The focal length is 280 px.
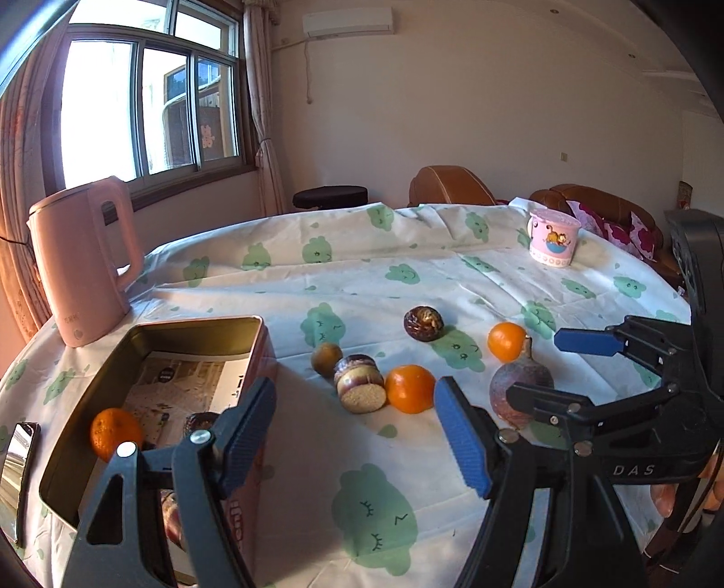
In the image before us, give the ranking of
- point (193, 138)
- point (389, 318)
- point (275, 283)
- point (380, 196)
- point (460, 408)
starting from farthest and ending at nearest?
point (380, 196)
point (193, 138)
point (275, 283)
point (389, 318)
point (460, 408)

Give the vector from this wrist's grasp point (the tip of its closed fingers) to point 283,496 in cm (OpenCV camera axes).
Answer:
(-4.2, 7.5, 0.2)

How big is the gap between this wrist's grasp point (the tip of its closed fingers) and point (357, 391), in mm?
47

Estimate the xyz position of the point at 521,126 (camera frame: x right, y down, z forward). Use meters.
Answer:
(1.555, -1.701, 1.792)

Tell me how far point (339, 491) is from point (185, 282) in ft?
1.165

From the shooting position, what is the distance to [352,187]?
6.969ft

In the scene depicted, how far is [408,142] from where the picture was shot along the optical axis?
2.084 meters

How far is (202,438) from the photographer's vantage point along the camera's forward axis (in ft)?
0.225

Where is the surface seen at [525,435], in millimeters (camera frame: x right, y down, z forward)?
(121, 88, 153)

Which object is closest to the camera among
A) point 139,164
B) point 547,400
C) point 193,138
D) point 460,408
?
point 460,408

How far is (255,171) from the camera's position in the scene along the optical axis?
2.022m

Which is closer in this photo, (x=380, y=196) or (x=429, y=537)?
(x=429, y=537)

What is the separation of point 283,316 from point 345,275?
0.371 ft

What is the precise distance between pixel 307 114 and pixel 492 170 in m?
1.770

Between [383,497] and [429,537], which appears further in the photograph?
[383,497]

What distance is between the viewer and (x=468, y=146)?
79.41 inches

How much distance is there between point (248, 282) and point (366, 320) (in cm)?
18.0

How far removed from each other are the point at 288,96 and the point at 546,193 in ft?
8.242

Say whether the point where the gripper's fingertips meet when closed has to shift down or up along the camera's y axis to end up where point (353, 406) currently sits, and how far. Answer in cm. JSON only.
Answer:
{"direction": "down", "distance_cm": 3.1}

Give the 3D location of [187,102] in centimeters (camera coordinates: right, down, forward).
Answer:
(-107.8, -134.1, 116.0)

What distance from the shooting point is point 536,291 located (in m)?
0.314

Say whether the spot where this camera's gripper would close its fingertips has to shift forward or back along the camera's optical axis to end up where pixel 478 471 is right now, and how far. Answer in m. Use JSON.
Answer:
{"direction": "back", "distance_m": 0.065}

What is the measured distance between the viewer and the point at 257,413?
92mm

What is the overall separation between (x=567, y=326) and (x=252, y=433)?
0.325m

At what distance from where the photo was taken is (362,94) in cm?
188.2

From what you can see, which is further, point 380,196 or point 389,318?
point 380,196

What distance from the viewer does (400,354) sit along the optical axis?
235mm
